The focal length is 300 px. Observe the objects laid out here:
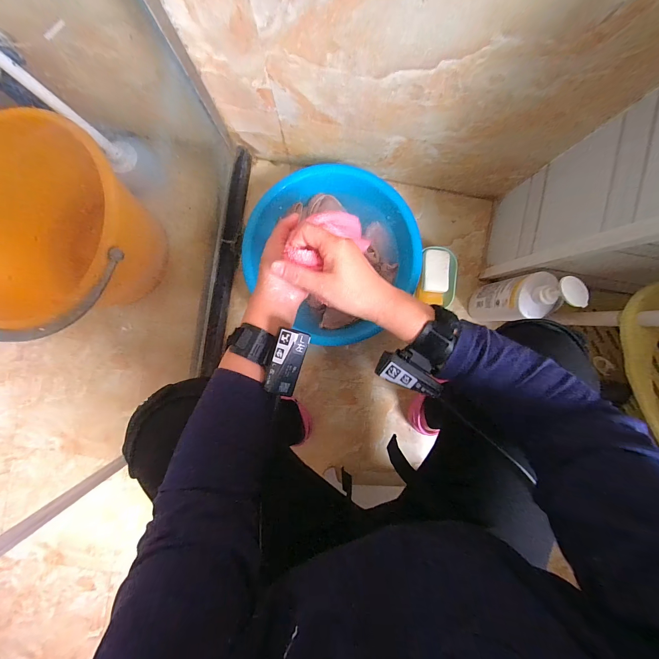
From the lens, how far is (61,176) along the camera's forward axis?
2.022ft

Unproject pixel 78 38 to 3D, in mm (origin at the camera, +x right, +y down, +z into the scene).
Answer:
(-395, -458, 478)

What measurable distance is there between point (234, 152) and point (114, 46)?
0.844ft

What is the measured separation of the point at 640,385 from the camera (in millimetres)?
503

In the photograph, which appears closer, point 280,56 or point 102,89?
point 280,56

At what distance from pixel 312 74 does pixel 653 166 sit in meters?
0.483

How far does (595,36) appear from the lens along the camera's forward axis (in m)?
0.348

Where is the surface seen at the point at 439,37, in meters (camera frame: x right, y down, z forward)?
(0.137, -0.363, 0.377)

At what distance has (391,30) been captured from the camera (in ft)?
1.245

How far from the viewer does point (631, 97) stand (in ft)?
1.369

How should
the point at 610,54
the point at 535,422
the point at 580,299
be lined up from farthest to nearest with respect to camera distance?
1. the point at 580,299
2. the point at 610,54
3. the point at 535,422

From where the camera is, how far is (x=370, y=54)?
418 mm

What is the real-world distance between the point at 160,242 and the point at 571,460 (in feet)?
2.589

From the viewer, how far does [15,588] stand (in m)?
0.783

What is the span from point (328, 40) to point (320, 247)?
0.328m

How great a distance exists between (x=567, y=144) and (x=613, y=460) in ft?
1.836

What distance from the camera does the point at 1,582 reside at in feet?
2.555

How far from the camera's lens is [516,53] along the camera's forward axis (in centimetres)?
38.1

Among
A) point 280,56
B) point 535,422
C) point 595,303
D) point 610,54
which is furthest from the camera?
point 595,303

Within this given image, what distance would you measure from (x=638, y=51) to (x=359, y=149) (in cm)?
42.3

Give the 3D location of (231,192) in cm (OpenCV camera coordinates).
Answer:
(-23.0, -32.1, 71.0)

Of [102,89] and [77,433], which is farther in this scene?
[77,433]

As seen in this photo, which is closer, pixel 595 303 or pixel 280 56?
pixel 280 56
